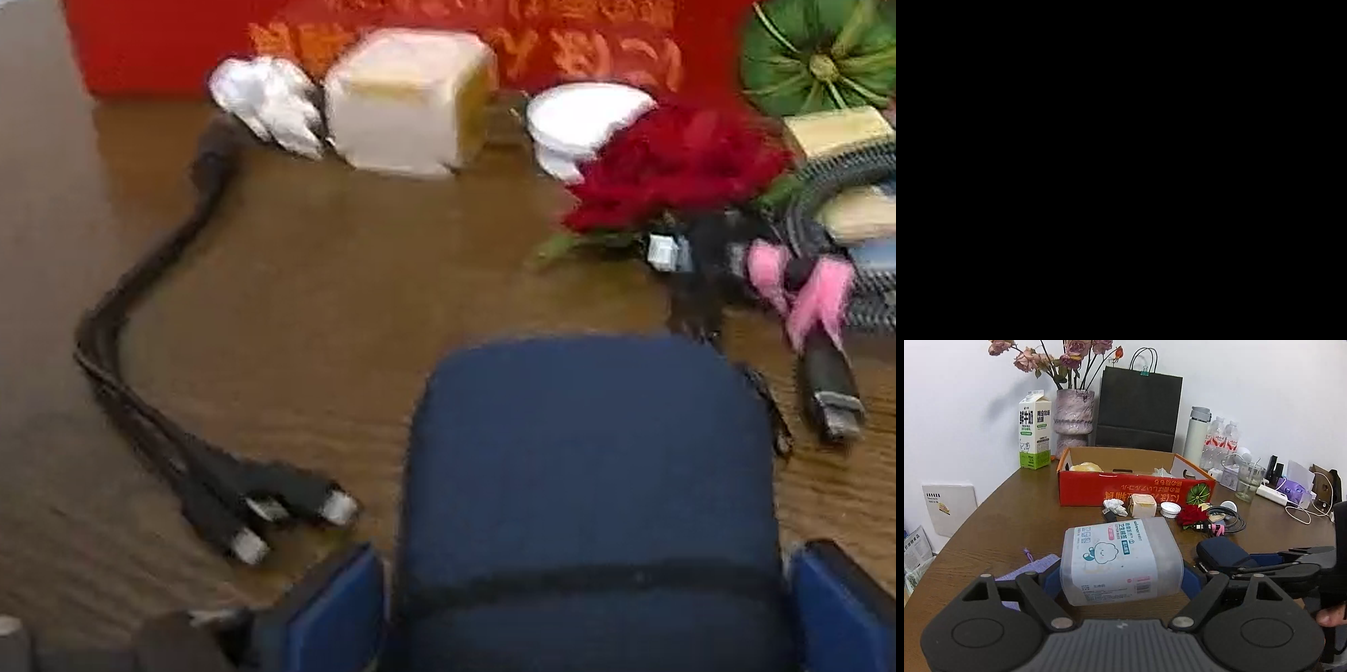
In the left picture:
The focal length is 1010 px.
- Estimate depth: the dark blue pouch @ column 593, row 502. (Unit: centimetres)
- About 14.5 centimetres.
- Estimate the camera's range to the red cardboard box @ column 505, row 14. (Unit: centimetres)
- About 31.1 centimetres.
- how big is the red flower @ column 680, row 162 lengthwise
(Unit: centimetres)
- About 5.9 centimetres.
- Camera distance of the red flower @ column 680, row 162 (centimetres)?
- About 25.8 centimetres.
